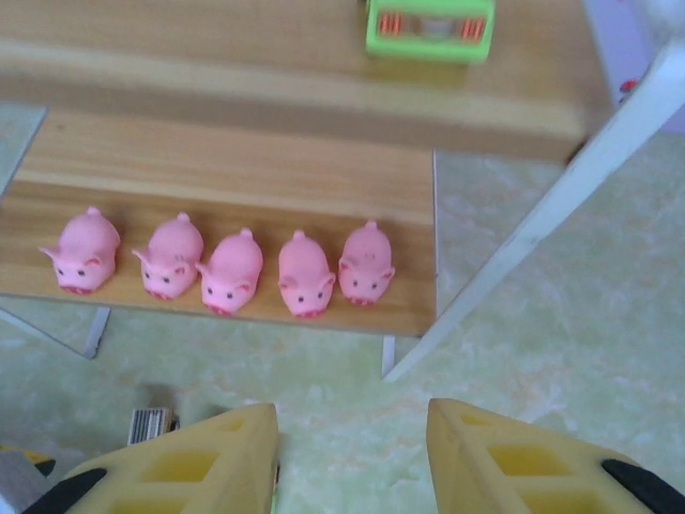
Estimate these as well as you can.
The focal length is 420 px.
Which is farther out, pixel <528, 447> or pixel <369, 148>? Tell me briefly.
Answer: Looks like pixel <369, 148>.
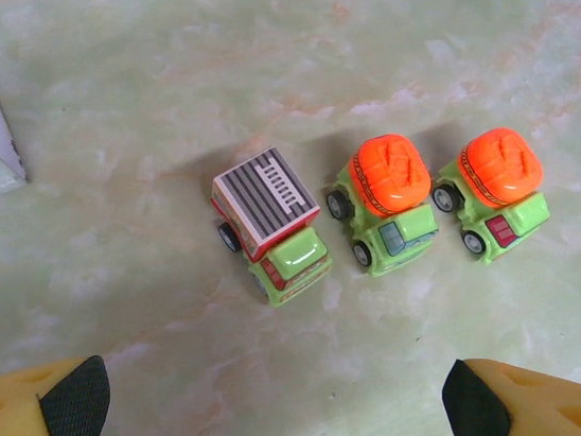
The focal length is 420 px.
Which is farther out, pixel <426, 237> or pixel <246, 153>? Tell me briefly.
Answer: Looks like pixel <246, 153>.
